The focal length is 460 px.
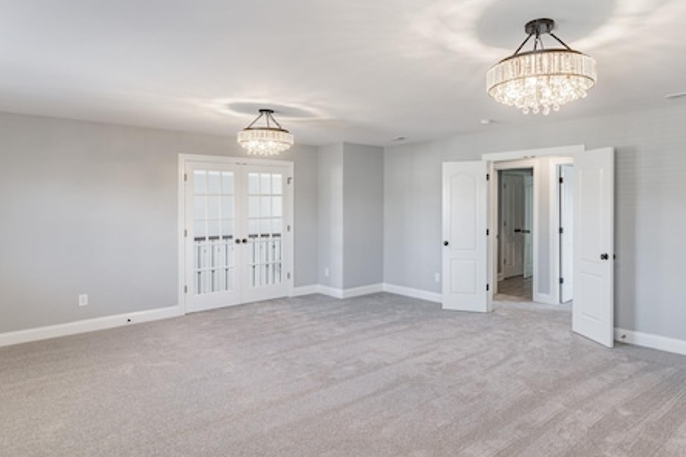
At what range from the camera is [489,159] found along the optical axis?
5.95m

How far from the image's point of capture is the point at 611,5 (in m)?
2.13

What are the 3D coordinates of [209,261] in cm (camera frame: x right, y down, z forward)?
(-181, 47, 661)

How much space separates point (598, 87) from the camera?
357 cm

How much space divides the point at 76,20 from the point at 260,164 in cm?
436

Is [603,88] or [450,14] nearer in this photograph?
[450,14]

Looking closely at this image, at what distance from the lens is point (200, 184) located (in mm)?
6524

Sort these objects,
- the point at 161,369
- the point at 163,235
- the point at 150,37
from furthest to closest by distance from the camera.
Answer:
the point at 163,235
the point at 161,369
the point at 150,37

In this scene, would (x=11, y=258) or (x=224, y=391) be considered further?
(x=11, y=258)

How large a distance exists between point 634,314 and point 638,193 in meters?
1.28

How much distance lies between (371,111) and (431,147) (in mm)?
2245

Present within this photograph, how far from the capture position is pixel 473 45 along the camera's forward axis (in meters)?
2.77

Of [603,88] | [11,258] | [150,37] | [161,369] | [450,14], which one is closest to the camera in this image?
[450,14]

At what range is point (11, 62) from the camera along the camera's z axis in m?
3.44

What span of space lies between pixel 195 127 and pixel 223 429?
3.97m

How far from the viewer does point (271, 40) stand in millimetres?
2844

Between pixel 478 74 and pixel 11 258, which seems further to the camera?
pixel 11 258

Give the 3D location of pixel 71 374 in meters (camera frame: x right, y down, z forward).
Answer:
(-2.30, 1.26, 4.25)

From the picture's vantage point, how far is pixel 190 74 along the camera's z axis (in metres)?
3.60

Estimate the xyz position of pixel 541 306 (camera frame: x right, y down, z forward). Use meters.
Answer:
(2.88, 1.13, 6.25)

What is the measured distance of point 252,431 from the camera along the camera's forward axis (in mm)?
3034

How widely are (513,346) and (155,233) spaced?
15.0ft

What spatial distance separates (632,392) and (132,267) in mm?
5561
